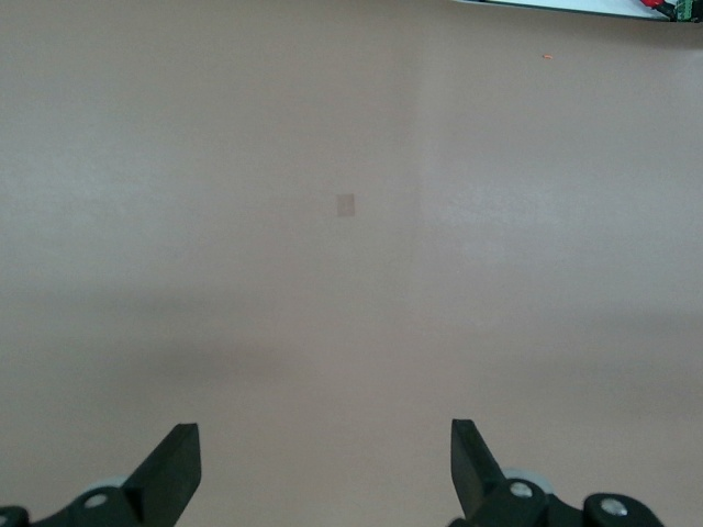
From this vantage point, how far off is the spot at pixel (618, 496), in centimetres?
Its depth is about 9.6 cm.
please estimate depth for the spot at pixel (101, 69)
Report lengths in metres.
Approximately 0.541 m.
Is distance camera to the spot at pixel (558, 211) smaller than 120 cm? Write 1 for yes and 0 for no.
1
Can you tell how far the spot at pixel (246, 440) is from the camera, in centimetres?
Around 58.6 cm.
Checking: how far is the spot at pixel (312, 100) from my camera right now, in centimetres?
About 55.7 cm.
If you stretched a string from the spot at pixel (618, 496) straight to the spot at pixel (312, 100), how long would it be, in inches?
Somewhere around 21.6 in.
